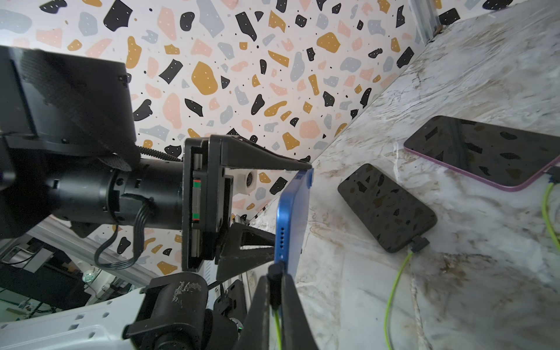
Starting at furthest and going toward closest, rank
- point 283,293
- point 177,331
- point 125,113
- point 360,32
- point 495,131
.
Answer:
1. point 360,32
2. point 495,131
3. point 177,331
4. point 125,113
5. point 283,293

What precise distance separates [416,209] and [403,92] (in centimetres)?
29.7

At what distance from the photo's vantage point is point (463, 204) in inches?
8.74

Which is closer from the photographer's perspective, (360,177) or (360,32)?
(360,177)

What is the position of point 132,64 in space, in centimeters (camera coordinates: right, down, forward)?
(-30.9, -21.9, 42.2)

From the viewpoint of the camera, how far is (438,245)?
0.213 m

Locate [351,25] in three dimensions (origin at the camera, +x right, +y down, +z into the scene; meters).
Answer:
(0.194, -0.352, 0.501)

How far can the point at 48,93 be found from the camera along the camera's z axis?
4.63 inches

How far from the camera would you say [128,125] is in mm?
153

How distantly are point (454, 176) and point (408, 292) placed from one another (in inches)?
5.89

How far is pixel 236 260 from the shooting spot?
0.527ft

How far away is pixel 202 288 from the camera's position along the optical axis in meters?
0.260

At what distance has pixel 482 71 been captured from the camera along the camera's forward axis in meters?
0.324

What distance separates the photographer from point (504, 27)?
353 mm

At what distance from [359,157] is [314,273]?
0.731ft

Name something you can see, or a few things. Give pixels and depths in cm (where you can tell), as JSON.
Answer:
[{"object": "black earphone plug", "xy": [275, 276], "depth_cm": 8.8}, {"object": "purple-edged phone", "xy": [485, 150], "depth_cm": 23.5}, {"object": "black phone", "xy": [385, 209], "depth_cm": 27.3}, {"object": "held phone", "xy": [292, 218]}]

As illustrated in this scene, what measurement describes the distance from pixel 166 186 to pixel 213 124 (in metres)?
0.375

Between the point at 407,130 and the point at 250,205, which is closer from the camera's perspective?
the point at 407,130
